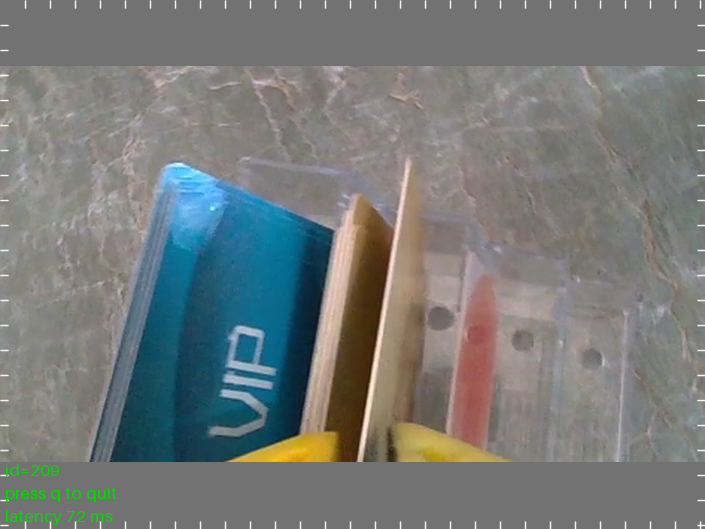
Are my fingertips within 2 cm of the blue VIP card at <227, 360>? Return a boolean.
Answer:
False
